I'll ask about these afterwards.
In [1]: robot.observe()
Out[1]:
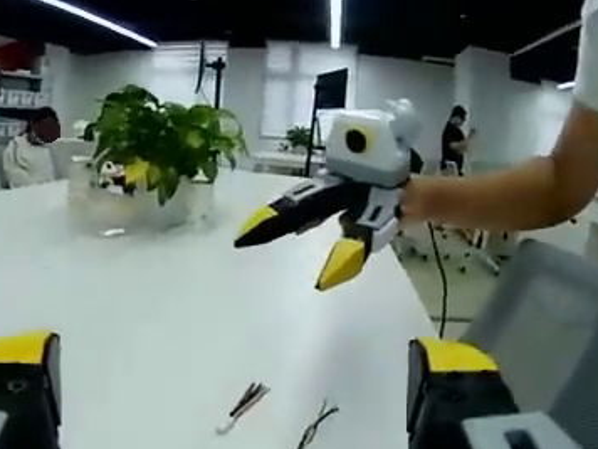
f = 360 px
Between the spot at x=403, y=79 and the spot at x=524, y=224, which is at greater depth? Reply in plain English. I'd go with the spot at x=403, y=79.
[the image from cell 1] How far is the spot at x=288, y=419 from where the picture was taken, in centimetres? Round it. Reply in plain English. About 29 cm.
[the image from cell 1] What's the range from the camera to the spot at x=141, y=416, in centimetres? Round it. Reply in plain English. It's about 25 cm away.
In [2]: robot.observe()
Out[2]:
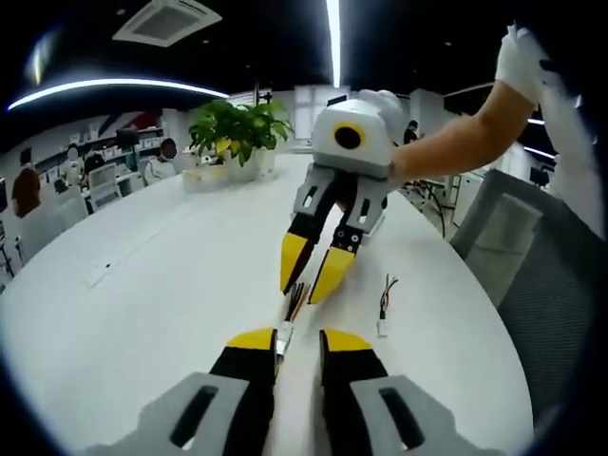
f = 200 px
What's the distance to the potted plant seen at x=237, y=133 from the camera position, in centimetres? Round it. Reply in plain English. Its depth is about 56 cm.
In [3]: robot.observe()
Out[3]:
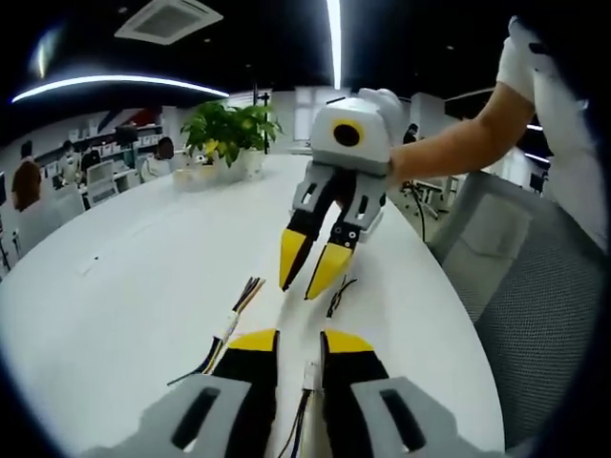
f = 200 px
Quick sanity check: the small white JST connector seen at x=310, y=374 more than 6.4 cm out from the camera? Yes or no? Yes
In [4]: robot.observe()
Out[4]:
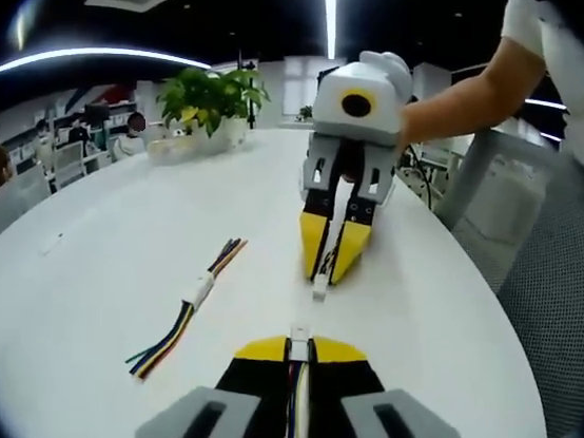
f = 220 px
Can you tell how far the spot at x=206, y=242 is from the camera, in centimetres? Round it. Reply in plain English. I'd say 21 cm.
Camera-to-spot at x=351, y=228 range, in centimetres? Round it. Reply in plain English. Roughly 16 cm.
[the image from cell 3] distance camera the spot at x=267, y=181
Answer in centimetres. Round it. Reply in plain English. 70 cm.
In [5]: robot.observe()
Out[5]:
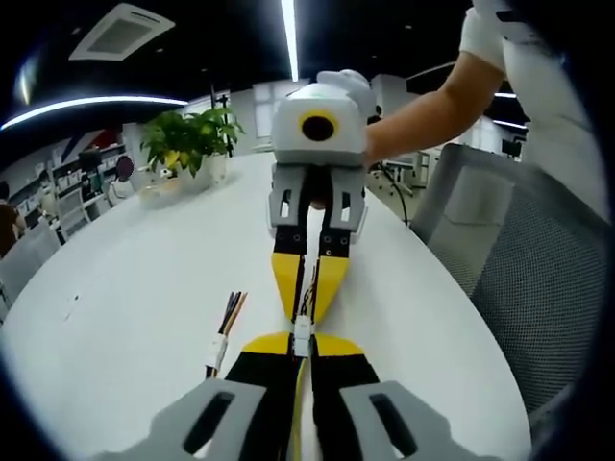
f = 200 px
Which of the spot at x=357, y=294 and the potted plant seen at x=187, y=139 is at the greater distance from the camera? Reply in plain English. The potted plant seen at x=187, y=139 is the more distant one.
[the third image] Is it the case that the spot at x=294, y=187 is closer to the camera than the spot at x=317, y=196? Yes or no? No
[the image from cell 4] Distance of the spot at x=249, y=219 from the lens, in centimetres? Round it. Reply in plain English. Somewhere near 26 cm.
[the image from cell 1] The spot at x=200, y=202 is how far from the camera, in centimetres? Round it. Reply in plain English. 80 cm from the camera.
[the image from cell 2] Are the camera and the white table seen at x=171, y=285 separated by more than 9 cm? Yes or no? Yes
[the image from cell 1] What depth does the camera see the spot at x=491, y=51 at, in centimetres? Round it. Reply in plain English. Looks like 436 cm.
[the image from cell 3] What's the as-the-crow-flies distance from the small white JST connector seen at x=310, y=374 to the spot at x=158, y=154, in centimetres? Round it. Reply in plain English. Just about 224 cm.
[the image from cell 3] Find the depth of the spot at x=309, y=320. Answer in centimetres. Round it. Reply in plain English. It's roughly 18 cm from the lens.
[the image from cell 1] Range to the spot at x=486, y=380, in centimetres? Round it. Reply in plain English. Roughly 9 cm from the viewpoint.
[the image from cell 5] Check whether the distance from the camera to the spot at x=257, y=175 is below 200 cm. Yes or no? Yes
